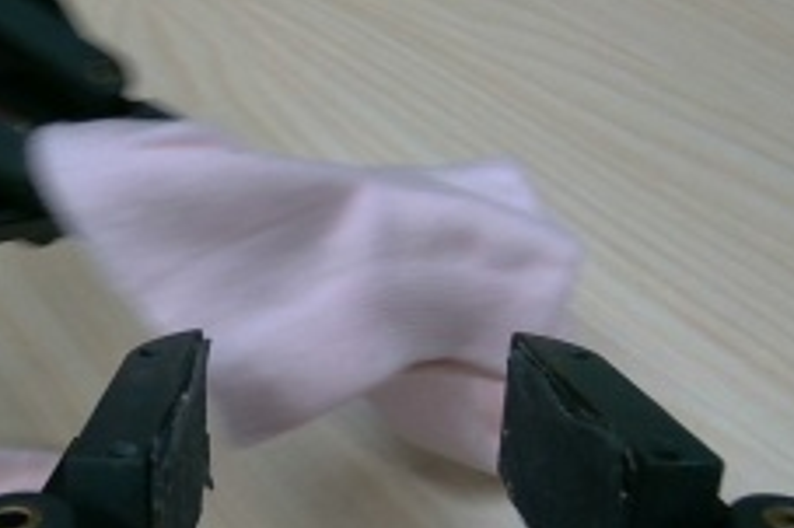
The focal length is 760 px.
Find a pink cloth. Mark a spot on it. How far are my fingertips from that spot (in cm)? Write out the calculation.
Where the fingertips would meet: pixel (349, 390), depth ≈ 11.2 cm
Pink cloth: pixel (358, 277), depth ≈ 12.8 cm
Ahead = object depth - fingertip depth = 12.8 - 11.2 = 1.6 cm
Right of the fingertips ≈ 0.3 cm
Down from the fingertips ≈ -1.8 cm
Total distance = sqrt(ahead^2 + right^2 + down^2) = sqrt(1.6^2 + 0.3^2 + (-1.8)^2) = 2.4 cm
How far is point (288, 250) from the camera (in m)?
0.126
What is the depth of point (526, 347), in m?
0.095
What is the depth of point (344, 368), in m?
0.128
